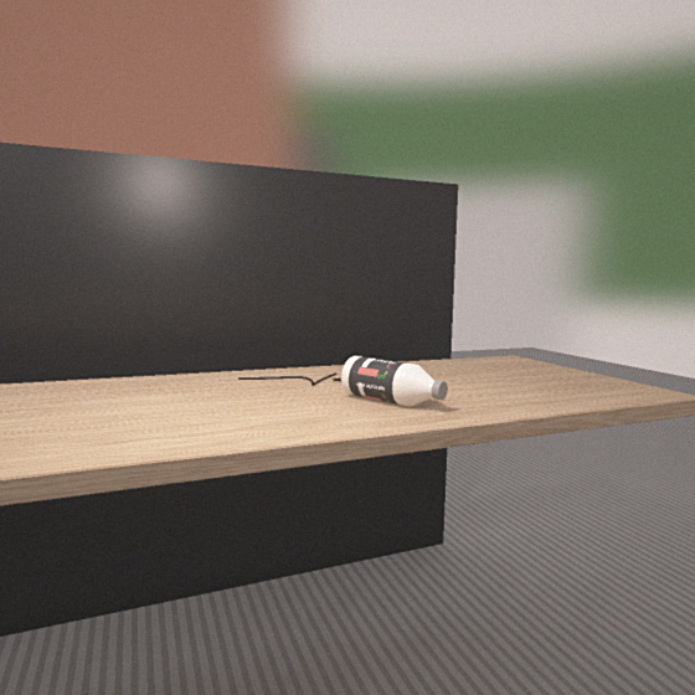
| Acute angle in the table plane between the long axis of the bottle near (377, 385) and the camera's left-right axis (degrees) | 40 deg |
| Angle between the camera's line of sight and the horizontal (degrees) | 8 deg |
